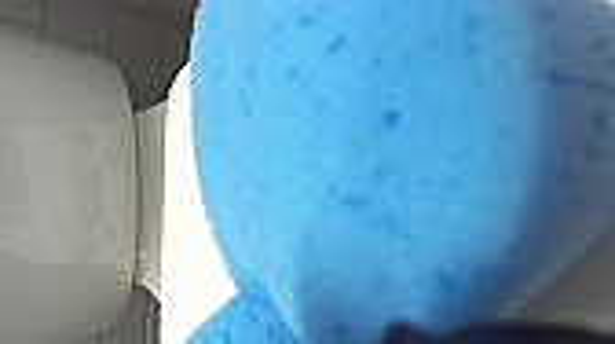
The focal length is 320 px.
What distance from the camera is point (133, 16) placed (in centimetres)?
53.0

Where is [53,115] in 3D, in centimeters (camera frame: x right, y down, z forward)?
(-25.4, -6.2, 32.8)

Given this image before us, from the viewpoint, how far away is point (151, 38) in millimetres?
552

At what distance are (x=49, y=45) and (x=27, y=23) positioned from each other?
156 mm

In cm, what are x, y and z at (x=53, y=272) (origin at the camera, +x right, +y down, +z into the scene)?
(-26.2, 10.5, 33.9)

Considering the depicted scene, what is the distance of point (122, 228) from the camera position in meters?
0.38

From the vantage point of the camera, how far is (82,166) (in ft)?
1.12

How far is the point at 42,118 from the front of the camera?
1.058 feet

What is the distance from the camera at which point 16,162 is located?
0.31 metres

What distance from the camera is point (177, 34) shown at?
1.897 ft

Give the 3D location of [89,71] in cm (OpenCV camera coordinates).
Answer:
(-24.1, -11.9, 36.6)

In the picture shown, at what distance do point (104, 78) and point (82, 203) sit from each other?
14.6 centimetres

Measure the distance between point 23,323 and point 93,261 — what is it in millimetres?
88

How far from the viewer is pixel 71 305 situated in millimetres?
366

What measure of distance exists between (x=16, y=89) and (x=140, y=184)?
0.15m

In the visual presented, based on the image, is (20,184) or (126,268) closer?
(20,184)

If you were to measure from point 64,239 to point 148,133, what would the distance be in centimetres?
14.4

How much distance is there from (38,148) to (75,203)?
0.213 feet

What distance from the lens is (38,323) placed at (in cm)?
34.9
